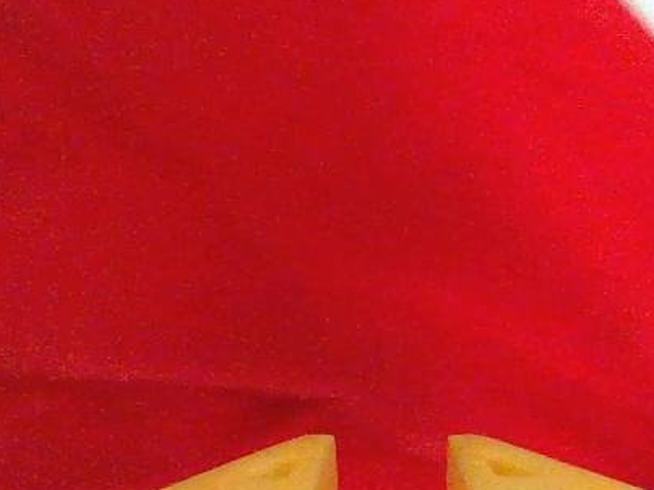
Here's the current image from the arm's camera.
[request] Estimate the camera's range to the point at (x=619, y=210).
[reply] About 0.145 meters.
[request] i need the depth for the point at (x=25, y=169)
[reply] That's 0.133 meters.
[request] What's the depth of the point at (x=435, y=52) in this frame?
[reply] It's about 0.131 meters away.
